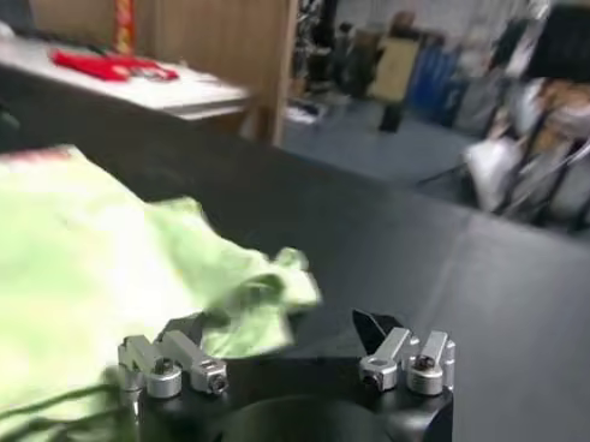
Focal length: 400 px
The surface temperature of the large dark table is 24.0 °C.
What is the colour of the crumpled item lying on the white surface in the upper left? Red
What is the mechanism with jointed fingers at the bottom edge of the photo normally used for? Grasping objects
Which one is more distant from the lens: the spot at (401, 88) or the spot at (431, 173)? The spot at (401, 88)
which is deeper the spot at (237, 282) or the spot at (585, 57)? The spot at (585, 57)
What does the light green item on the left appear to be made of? Fabric
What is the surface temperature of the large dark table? The surface temperature of the large dark table is 24.0 °C.
